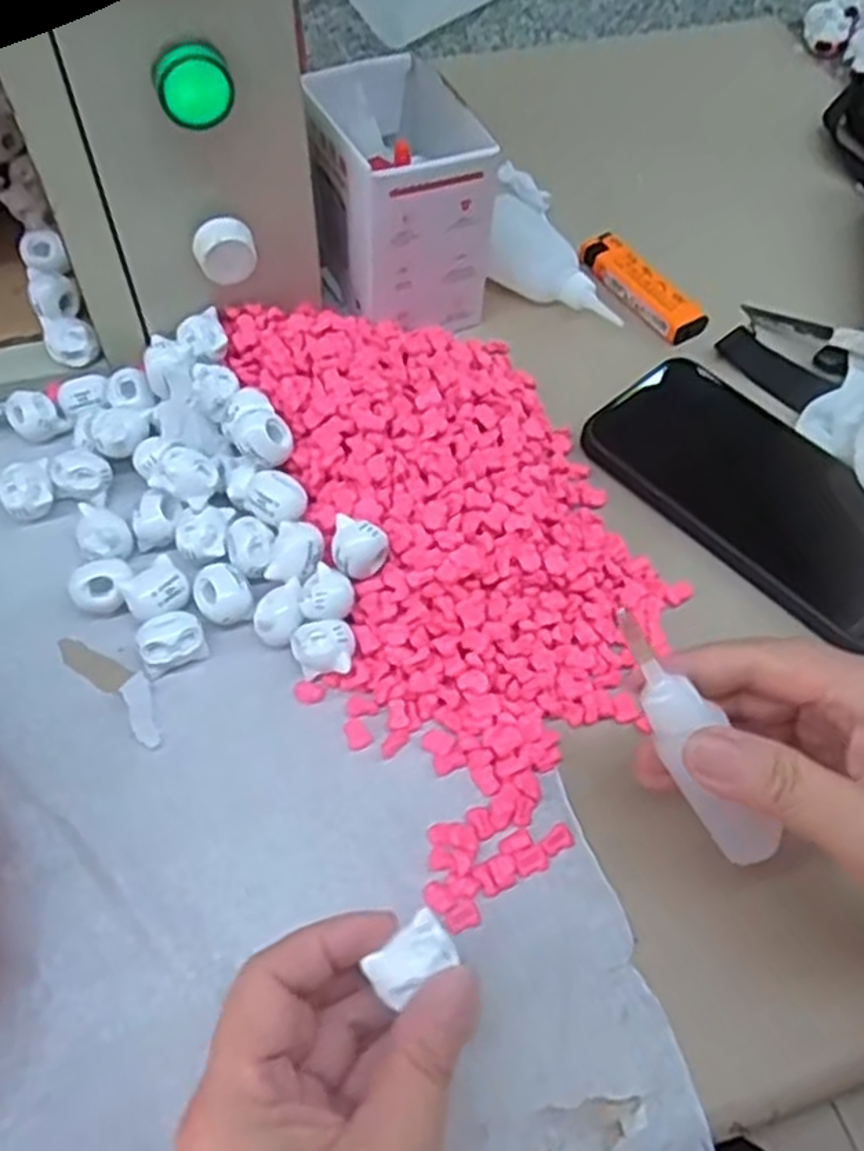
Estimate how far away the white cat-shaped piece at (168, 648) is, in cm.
35.6
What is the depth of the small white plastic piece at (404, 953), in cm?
25.9
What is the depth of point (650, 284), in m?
0.479
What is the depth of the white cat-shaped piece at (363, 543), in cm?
35.3
